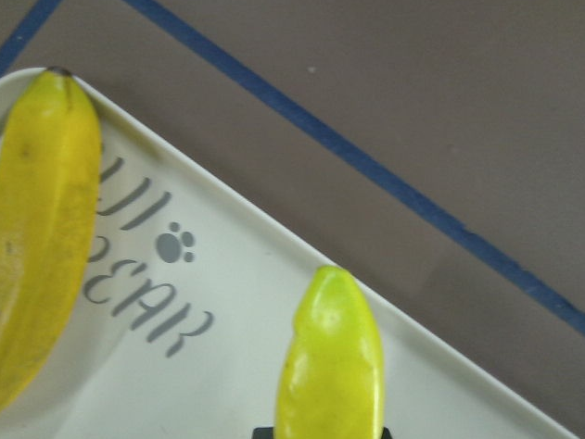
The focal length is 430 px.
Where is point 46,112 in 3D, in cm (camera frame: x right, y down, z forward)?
(-10.1, -4.4, 17.8)

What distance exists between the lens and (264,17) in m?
0.220

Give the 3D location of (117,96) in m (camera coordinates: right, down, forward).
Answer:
(-0.088, -0.062, 0.216)

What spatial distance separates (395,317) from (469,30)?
0.150m

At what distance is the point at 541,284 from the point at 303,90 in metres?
0.152

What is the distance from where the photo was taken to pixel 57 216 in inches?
6.95

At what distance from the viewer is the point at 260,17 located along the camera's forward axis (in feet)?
0.722

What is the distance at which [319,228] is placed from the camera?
21.3 cm

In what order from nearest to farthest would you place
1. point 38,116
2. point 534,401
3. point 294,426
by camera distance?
point 294,426
point 38,116
point 534,401

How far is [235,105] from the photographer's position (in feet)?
0.711

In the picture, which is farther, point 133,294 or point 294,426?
point 133,294

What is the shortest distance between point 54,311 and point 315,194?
0.128 meters

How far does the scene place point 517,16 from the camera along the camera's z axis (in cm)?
22.2

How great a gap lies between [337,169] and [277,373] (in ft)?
0.340

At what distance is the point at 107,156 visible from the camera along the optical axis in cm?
21.1

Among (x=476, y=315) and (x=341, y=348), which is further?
(x=476, y=315)

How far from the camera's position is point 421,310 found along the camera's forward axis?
210 millimetres

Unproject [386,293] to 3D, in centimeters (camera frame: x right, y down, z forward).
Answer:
(4.6, 3.6, 21.0)

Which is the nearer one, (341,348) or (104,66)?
(341,348)

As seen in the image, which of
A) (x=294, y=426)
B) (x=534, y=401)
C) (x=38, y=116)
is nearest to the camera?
(x=294, y=426)

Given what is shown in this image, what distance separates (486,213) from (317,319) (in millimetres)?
122

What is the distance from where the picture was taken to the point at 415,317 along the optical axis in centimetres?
20.9

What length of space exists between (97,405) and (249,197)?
123 mm
